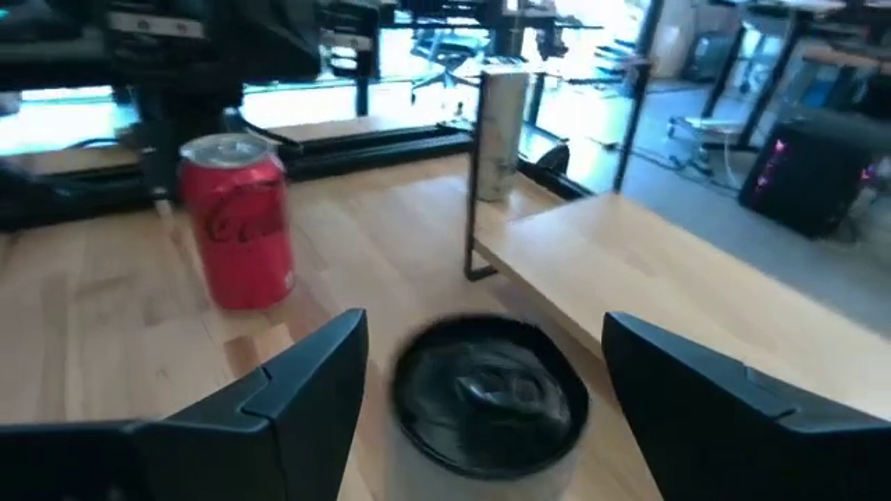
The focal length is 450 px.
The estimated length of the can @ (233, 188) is 127mm.
